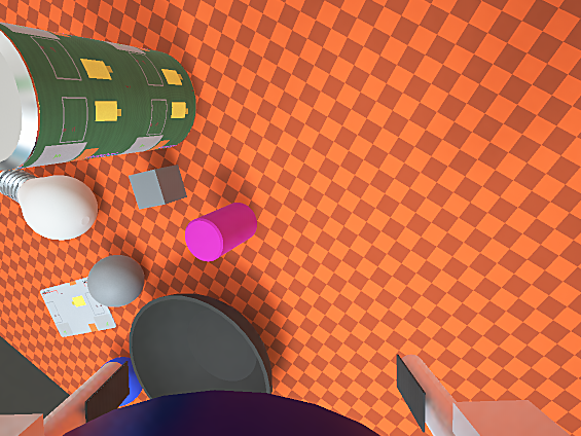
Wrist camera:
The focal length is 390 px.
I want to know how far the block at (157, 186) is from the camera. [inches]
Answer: Approximately 10.9in
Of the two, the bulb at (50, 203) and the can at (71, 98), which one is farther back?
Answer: The bulb
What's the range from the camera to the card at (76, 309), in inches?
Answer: Approximately 15.3in
